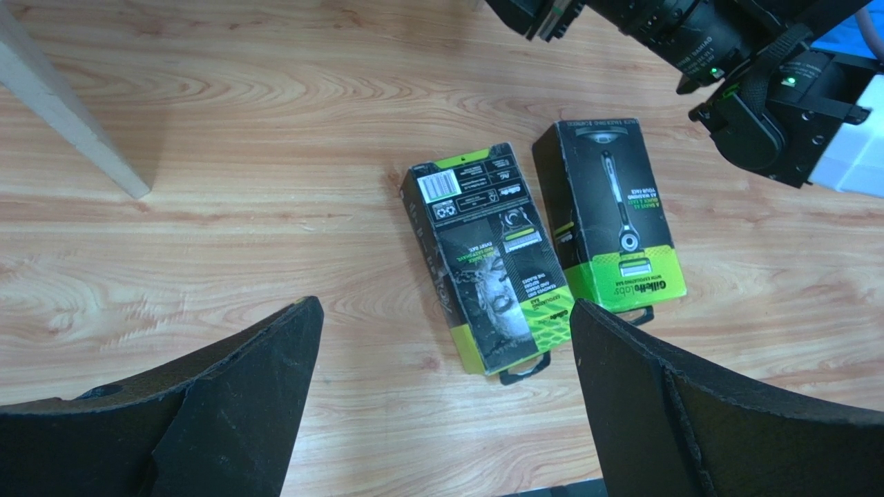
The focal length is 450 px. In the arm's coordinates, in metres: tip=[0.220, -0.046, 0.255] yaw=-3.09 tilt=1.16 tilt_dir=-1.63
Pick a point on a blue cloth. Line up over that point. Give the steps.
Blue cloth: pixel (842, 40)
Where the gripper would land: (374, 350)
Error right in the image ≈ 0.253 m
Error up in the image ≈ 0.179 m
Image right, in the arm's axes = (cos(yaw), sin(yaw)) = (cos(-3.09), sin(-3.09)) = (-0.999, -0.052)
Image up, in the arm's axes = (-sin(yaw), cos(yaw)) = (0.052, -0.999)
Move = error right · image right + error up · image up = 0.253 · (-0.999, -0.052) + 0.179 · (0.052, -0.999) = (-0.243, -0.192) m
Target = tip + move = (0.220, -0.046) + (-0.243, -0.192) = (-0.023, -0.238) m
Length of the move = √((-0.243)² + (-0.192)²) = 0.310 m
Already lined up (within 0.02 m)? 0.310 ≥ 0.02, so no
